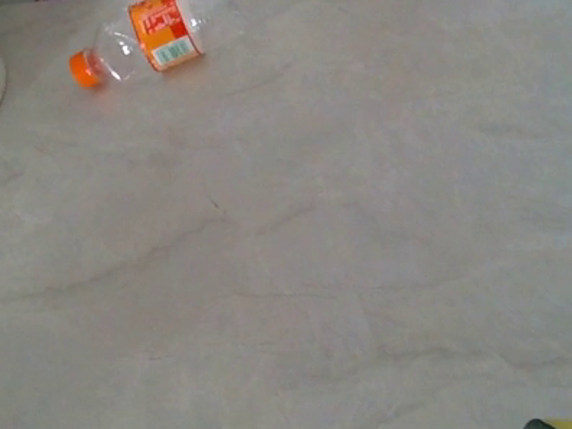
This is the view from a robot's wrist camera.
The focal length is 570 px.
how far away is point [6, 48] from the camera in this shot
Looks like 58.0 cm.

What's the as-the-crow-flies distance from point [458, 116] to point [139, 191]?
Just about 23.0 cm.

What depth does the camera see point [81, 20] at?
It's roughly 57.1 cm from the lens.

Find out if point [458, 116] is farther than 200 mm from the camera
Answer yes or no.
yes

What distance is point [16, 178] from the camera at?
Somewhere near 46.1 cm.

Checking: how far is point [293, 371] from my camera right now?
It's 31.6 cm away.

